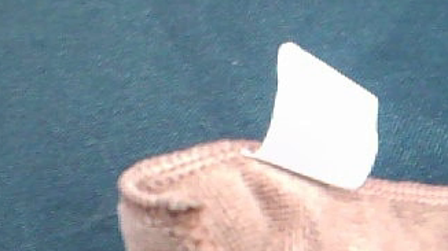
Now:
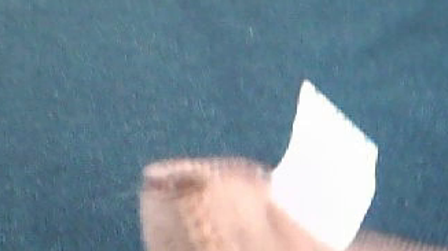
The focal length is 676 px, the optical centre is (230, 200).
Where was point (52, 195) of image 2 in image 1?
[57, 231]
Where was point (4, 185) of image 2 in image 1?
[13, 222]
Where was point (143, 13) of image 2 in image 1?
[134, 43]
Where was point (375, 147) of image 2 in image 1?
moved
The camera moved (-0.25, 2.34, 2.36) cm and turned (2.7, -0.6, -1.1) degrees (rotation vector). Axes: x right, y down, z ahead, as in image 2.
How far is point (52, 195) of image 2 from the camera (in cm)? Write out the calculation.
Match in image 1: (57, 231)
Lens distortion: small
Without the rotation = (57, 231) rotated by (-2.7, 0.6, 1.1) degrees = (63, 260)
Shift in y = 260 − 195 = 65 px
Pixels from centre = 260 − 200 = 60 px
Depth = (focal length × move down − pixels from centre × move ahead) ÷ shift = (676 × 2.34 − 60 × 2.36) ÷ 65 = (1581.84 − 141.6) ÷ 65 = 1440.24 ÷ 65 = 22.2 cm
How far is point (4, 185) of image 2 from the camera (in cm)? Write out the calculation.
Match in image 1: (13, 222)
Lens distortion: small
Without the rotation = (13, 222) rotated by (-2.7, 0.6, 1.1) degrees = (20, 250)
Shift in y = 250 − 185 = 65 px
Pixels from centre = 250 − 200 = 50 px
Depth = (focal length × move down − pixels from centre × move ahead) ÷ shift = (676 × 2.34 − 50 × 2.36) ÷ 65 = (1581.84 − 118) ÷ 65 = 1463.84 ÷ 65 = 22.5 cm
